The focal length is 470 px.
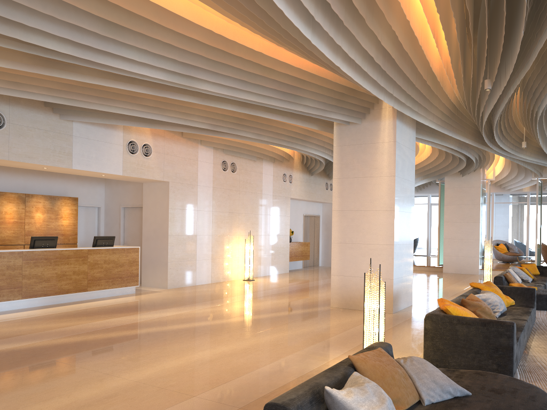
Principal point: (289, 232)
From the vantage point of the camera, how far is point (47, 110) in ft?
28.7

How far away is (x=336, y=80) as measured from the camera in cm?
773

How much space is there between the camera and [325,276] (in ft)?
49.9

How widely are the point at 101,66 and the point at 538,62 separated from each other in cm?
608

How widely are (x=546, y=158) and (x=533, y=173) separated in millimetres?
3162

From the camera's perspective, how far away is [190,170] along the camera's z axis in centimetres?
1208

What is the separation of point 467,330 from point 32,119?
7.99 m

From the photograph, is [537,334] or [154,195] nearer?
[537,334]

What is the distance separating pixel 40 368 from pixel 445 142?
934cm

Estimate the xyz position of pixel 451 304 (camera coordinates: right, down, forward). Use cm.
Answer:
(193, 86, 564)

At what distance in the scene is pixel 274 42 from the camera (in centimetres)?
617

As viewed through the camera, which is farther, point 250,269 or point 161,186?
point 250,269

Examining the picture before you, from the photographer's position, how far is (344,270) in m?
9.08

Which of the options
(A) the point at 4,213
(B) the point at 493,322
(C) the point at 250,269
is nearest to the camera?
(B) the point at 493,322

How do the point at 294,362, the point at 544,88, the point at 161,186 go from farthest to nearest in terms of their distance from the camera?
the point at 161,186, the point at 544,88, the point at 294,362

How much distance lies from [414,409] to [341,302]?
594 cm

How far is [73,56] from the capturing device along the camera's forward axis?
19.2ft

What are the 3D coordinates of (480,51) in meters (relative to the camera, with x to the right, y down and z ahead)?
(2.91, -2.76, 7.23)

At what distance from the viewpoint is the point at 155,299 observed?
983 cm

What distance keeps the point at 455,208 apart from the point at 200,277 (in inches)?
390

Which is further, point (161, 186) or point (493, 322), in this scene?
point (161, 186)

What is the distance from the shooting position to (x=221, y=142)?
496 inches

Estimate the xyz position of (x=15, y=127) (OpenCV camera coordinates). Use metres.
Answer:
(-4.78, -1.83, 8.24)
